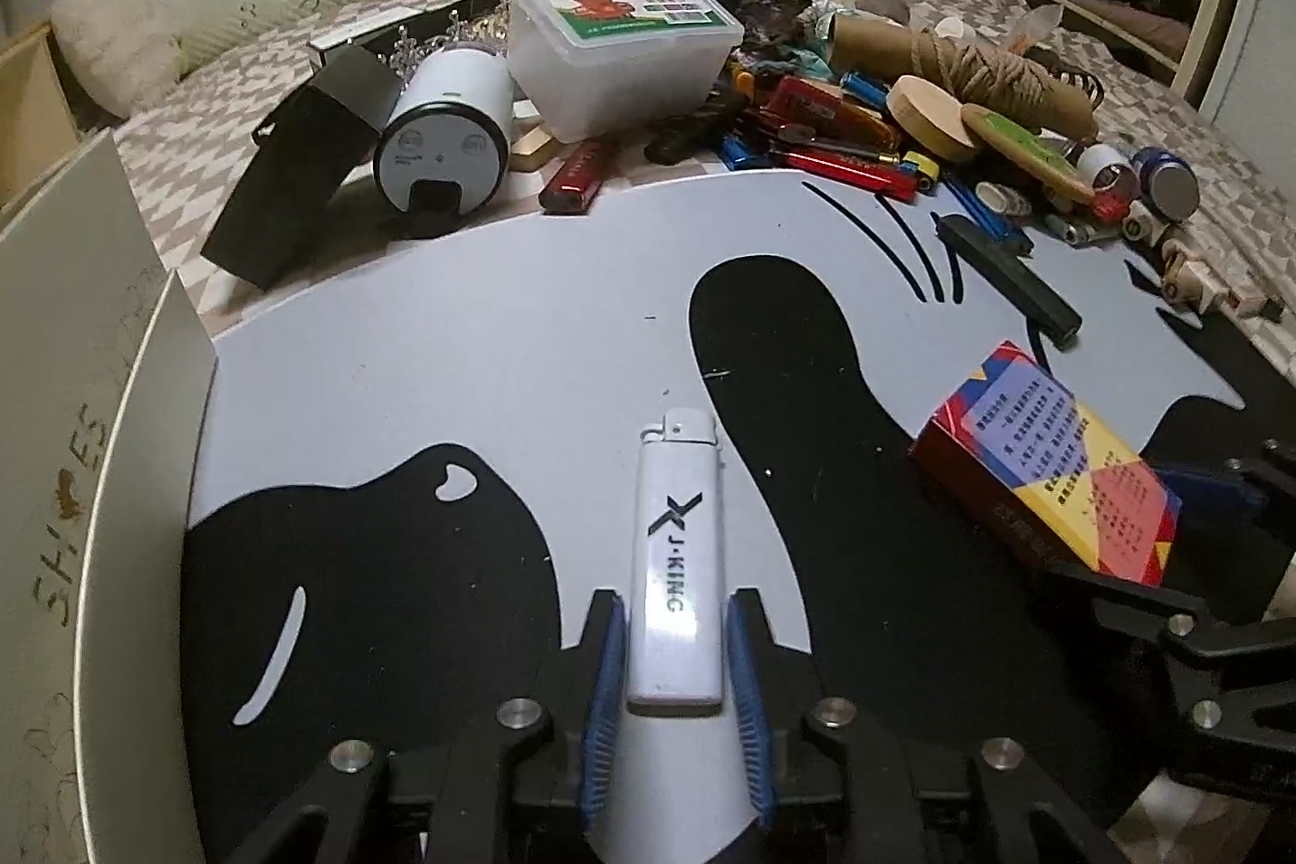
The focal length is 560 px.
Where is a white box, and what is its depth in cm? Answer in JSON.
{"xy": [609, 43], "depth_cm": 19.0}
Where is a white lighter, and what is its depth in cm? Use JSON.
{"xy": [674, 648], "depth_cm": 11.9}
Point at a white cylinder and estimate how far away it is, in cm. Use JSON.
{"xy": [448, 129], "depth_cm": 18.9}
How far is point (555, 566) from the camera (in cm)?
13.5
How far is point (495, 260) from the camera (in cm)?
20.5
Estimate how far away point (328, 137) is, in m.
0.165
